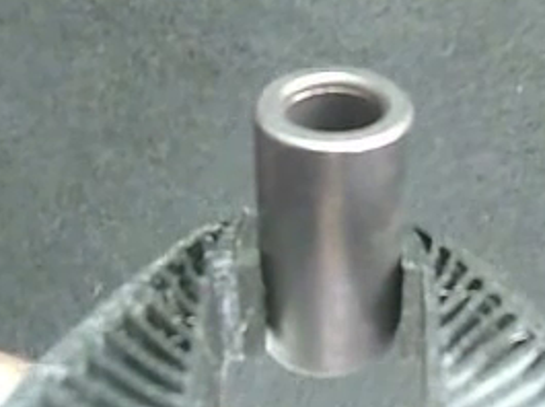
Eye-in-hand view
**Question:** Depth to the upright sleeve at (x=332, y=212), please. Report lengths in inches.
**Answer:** 4.5 inches

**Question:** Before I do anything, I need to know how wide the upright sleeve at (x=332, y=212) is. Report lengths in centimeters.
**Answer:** 1.8 centimeters

